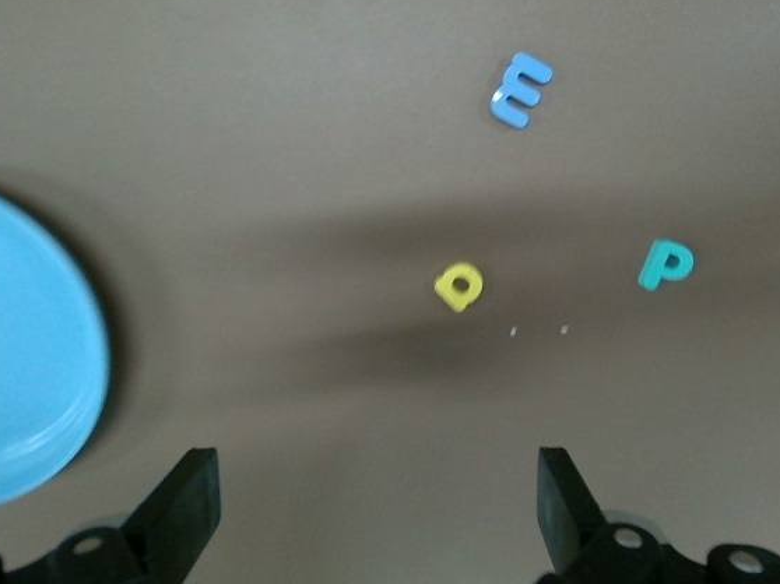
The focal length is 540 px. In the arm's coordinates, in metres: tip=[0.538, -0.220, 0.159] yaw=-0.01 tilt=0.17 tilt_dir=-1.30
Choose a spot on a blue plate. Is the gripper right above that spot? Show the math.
Blue plate: at (35, 340)
Where the gripper would land: (382, 289)
Offset right in the picture ≈ -0.202 m
Offset up in the picture ≈ -0.020 m
Picture right, in the arm's axes = (cos(yaw), sin(yaw)) = (cos(-0.01), sin(-0.01)) = (1.000, -0.010)
Picture up, in the arm's axes = (-sin(yaw), cos(yaw)) = (0.010, 1.000)
Move = offset right × picture right + offset up × picture up = -0.202 × (1.000, -0.010) + (-0.020) × (0.010, 1.000) = (-0.202, -0.018) m
Goal = tip + move = (0.538, -0.220) + (-0.202, -0.018) = (0.336, -0.238) m
Length of the move = √((-0.202)² + (-0.018)²) = 0.203 m
Lined up (within 0.02 m)? 0.203 ≥ 0.02, so no
